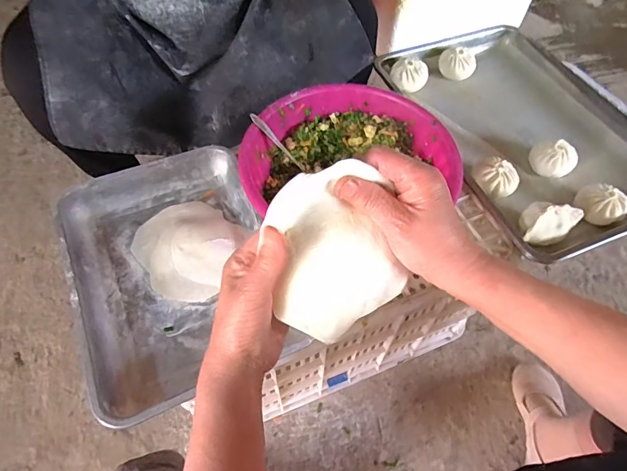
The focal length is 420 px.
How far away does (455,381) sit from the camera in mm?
853

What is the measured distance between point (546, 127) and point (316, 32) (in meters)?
0.53

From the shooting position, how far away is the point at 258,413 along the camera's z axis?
1.028 feet

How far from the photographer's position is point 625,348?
11.22 inches

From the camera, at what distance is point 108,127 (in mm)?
798

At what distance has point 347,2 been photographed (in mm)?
797

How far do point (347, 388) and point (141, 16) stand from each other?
823mm

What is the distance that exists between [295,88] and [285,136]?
0.20 metres

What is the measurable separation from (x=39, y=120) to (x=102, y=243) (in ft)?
1.08

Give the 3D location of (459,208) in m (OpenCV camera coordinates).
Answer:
(0.259, -0.047, 0.744)

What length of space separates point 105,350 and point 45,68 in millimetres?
482

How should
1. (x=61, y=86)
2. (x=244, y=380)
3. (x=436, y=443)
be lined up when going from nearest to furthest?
(x=244, y=380) < (x=61, y=86) < (x=436, y=443)

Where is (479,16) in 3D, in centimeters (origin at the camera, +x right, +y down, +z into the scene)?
(59.6, -78.1, 150.5)

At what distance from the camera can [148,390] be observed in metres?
0.55

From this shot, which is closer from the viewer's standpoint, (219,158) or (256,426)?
(256,426)

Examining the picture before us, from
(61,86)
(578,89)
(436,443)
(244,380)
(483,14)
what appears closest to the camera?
(244,380)

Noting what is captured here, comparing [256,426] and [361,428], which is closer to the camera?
[256,426]

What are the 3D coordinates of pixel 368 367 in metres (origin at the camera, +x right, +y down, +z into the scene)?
(0.111, 0.268, 0.849)

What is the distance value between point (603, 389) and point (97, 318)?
0.58 metres

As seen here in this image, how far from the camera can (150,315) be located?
59.8cm

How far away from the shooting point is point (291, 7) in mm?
822

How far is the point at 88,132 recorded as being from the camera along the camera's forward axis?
0.78 metres

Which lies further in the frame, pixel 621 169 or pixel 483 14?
pixel 483 14
